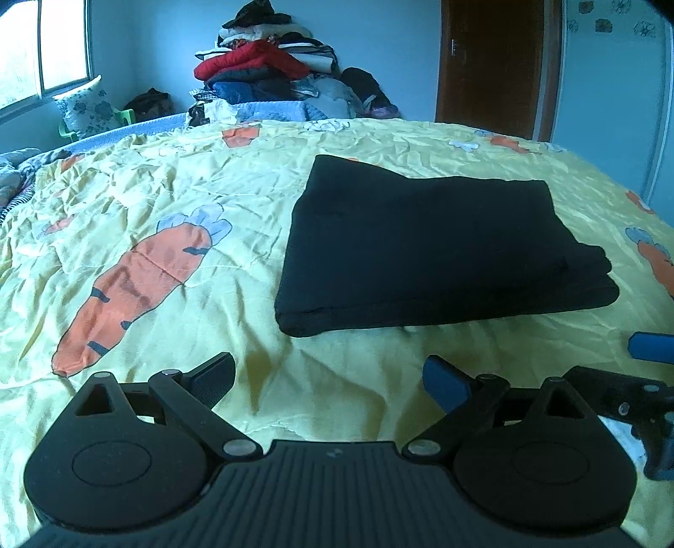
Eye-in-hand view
(1) Looking at this photo, what's the depth of the surface at (x=539, y=60) (cm)?
Solution: Estimated at 152.6 centimeters.
(2) How far away from the viewer does the yellow carrot-print bedspread at (x=168, y=202) sit (cm)?
Solution: Somewhere near 32.9 centimeters.
(3) Where in the image can you see the black pants?
Solution: (x=429, y=249)
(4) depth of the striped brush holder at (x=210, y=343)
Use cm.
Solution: I'd need a view that shows the striped brush holder, and this one doesn't.
